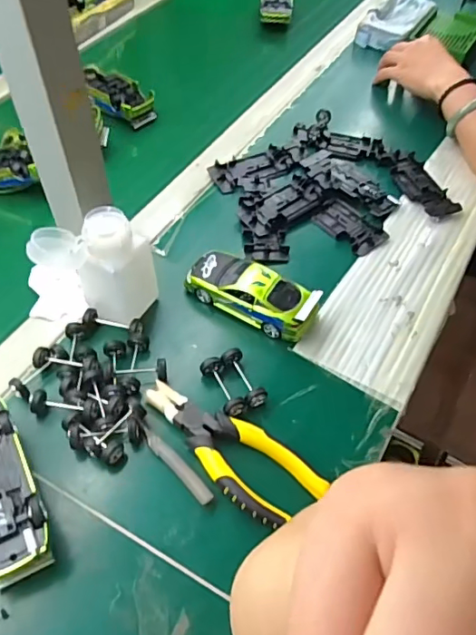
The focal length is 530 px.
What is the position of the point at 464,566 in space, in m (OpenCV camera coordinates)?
(0.036, 0.039, 0.083)

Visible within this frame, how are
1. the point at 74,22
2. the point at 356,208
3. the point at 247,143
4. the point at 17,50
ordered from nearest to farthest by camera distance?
1. the point at 17,50
2. the point at 356,208
3. the point at 247,143
4. the point at 74,22

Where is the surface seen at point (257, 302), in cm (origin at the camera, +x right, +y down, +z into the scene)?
(1.8, -1.3, 48.6)

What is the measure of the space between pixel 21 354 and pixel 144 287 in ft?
0.418

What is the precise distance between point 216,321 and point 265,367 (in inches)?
2.79

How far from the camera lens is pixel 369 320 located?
513 millimetres

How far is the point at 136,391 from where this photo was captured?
0.453 m

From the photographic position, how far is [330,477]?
42.1cm

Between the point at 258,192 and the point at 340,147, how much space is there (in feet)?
0.484

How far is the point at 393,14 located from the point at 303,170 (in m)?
0.427

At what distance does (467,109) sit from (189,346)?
1.490ft

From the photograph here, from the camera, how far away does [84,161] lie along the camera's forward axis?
41.9 centimetres

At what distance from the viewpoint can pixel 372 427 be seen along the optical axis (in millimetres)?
446

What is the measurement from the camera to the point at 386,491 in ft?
0.325

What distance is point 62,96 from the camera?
0.373 meters

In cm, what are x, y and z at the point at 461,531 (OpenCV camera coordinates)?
(3.7, 3.6, 8.7)

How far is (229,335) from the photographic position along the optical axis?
50.3cm

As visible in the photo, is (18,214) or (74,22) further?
(74,22)

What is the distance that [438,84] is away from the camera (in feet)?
2.218

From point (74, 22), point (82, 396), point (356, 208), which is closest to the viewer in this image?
point (82, 396)

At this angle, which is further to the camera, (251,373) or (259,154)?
(259,154)

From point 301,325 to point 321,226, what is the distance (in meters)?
0.156

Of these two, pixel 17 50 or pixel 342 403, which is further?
pixel 342 403
